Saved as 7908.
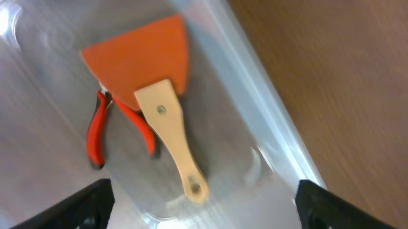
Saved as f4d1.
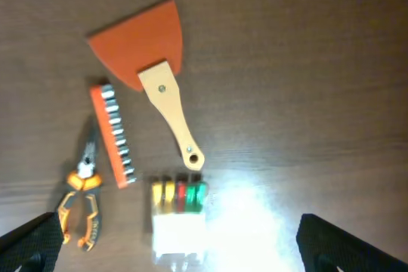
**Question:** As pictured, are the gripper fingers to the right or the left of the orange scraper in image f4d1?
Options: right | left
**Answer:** right

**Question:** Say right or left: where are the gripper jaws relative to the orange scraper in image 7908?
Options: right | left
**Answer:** right

